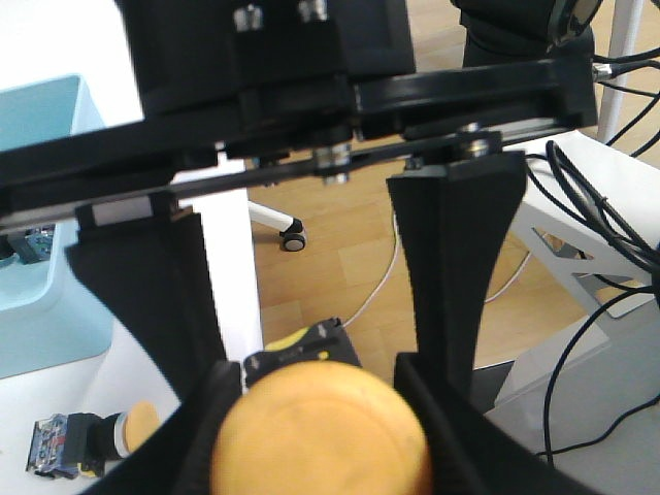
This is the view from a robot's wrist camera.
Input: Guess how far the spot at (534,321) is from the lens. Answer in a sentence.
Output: The spot at (534,321) appears at a camera distance of 983 mm.
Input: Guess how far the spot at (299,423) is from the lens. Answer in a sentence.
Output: The spot at (299,423) appears at a camera distance of 75 mm.
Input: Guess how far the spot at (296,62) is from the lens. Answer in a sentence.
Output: The spot at (296,62) appears at a camera distance of 97 mm.
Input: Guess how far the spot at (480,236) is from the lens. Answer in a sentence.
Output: The spot at (480,236) appears at a camera distance of 140 mm.
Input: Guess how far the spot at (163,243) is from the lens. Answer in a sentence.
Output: The spot at (163,243) appears at a camera distance of 126 mm.
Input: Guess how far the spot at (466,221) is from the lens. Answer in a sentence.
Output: The spot at (466,221) appears at a camera distance of 138 mm.
